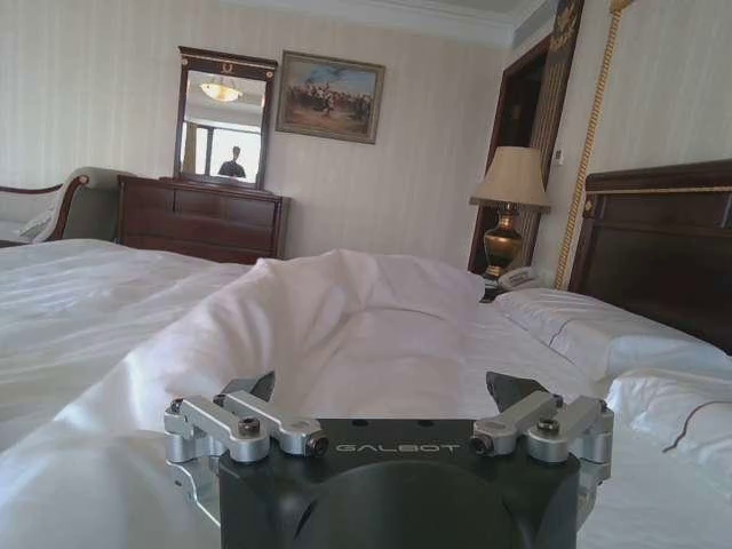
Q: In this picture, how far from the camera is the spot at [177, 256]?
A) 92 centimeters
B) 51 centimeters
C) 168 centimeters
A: C) 168 centimeters
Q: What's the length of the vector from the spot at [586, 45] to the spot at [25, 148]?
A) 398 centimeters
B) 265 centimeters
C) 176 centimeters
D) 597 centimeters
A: A) 398 centimeters
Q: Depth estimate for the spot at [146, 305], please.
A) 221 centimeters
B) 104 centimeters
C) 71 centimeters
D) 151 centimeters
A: B) 104 centimeters
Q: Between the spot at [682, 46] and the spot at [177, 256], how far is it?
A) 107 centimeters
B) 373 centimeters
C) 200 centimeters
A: C) 200 centimeters
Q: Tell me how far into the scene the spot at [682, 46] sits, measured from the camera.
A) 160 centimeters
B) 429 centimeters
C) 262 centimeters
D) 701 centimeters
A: A) 160 centimeters
